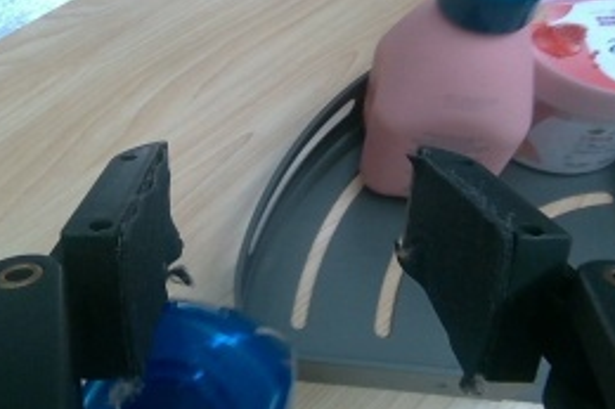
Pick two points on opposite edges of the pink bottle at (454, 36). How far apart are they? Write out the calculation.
Actual span ≈ 5.6 cm
Edge pixels: (405, 16), (532, 68)
Span in the image = sqrt((532 - 405)^2 + (68 - 16)^2) = 137 px
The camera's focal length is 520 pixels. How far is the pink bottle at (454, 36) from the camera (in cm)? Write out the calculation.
Distance from the camera = focal length * actual span / span in the image = 520 * 5.6 / 137 = 21.3 cm
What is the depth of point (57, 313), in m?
0.061
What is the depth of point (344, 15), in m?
0.372
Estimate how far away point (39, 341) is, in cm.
5.7
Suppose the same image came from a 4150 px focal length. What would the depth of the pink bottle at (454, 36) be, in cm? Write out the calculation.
Distance from the camera = focal length * actual span / span in the image = 4150 * 5.6 / 137 = 169.6 cm
